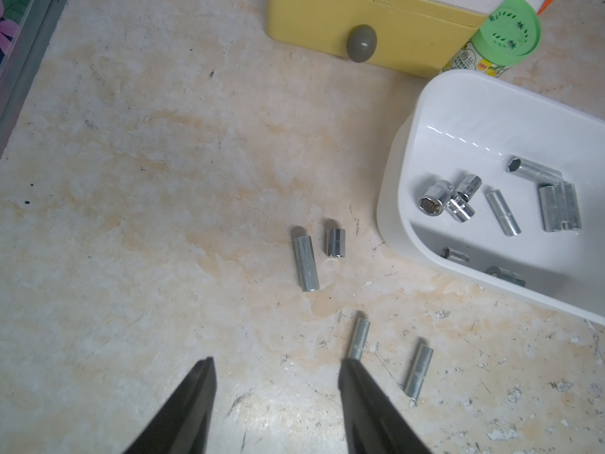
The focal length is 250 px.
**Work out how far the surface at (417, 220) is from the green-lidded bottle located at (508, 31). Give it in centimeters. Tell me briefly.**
Around 19.2 cm, point to point.

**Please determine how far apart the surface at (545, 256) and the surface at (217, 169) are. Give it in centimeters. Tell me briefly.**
Roughly 35.4 cm in a straight line.

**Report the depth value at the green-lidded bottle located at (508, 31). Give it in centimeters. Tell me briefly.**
Roughly 26.5 cm from the viewpoint.

